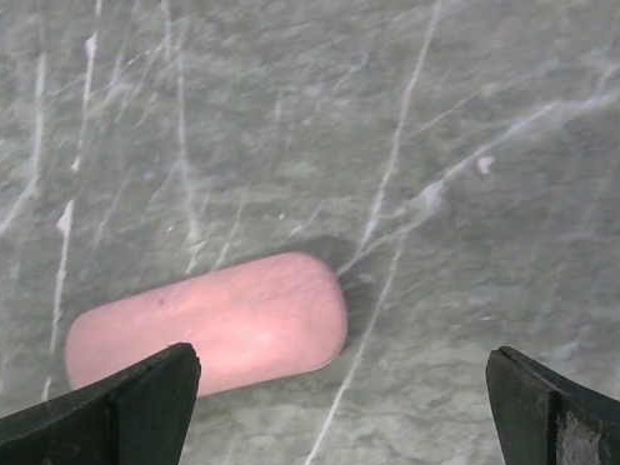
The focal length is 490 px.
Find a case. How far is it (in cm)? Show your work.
Location: (208, 320)
Endpoints: (191, 279), (219, 391)
Span in the image = √((219 − 191)² + (391 − 279)²) = 115 px
True span ≈ 5.8 cm
Depth = focal length × true span ÷ span in the image = 490 × 5.8 ÷ 115 = 24.7 cm
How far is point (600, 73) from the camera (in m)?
0.252
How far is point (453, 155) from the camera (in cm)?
26.4
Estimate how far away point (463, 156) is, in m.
0.263
